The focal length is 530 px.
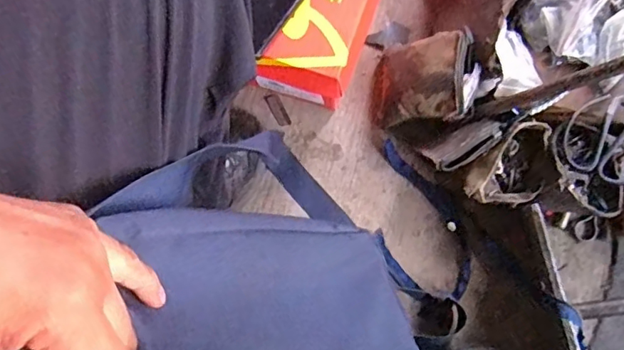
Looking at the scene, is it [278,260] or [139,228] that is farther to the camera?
[278,260]

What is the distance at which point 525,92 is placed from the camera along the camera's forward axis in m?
0.55

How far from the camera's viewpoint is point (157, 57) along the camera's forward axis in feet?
0.96

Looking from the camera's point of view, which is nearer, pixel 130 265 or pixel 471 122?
pixel 130 265

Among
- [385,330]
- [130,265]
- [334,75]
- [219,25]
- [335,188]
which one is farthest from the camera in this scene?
[335,188]

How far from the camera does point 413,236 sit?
643 millimetres

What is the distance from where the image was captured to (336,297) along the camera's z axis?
372 mm

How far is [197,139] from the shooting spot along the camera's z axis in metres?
0.34

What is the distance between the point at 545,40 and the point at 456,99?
0.12 metres

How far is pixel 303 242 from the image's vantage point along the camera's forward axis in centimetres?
37.3

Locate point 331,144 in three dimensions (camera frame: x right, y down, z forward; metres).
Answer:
(0.025, -0.038, 0.665)

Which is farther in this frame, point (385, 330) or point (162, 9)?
point (385, 330)

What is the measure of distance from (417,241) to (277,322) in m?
0.34

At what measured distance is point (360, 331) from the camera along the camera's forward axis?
366 millimetres

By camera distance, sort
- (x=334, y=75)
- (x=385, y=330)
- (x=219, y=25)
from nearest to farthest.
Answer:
(x=219, y=25), (x=385, y=330), (x=334, y=75)

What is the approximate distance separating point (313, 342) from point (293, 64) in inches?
12.55

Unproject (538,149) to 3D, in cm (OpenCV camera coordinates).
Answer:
(25.7, -2.9, 59.3)

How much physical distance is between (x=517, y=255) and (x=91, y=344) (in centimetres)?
52.9

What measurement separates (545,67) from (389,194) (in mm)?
233

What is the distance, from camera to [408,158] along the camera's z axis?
2.154 feet

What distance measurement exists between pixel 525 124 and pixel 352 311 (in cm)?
32.8

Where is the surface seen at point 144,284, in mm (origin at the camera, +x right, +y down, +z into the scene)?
(-86, 57, 281)

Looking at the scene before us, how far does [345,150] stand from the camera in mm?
663
